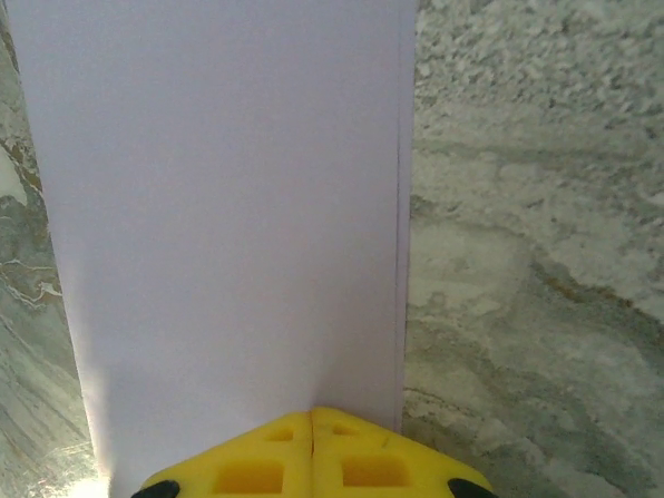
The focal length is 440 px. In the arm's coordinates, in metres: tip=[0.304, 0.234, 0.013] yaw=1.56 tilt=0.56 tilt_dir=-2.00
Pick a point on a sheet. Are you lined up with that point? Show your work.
Sheet: pixel (230, 202)
Going straight down, the gripper lands at: (317, 428)
Offset right in the picture ≈ -0.020 m
Offset up in the picture ≈ 0.049 m
Picture right, in the arm's axes = (cos(yaw), sin(yaw)) = (cos(1.56), sin(1.56)) = (0.011, 1.000)
Picture up, in the arm's axes = (-sin(yaw), cos(yaw)) = (-1.000, 0.011)
Move = offset right × picture right + offset up × picture up = -0.020 × (0.011, 1.000) + 0.049 × (-1.000, 0.011) = (-0.049, -0.019) m
New position = tip + move = (0.304, 0.234) + (-0.049, -0.019) = (0.255, 0.215) m
Distance to move = √((-0.049)² + (-0.019)²) = 0.053 m
Lined up (within 0.02 m)? 0.053 ≥ 0.02, so no
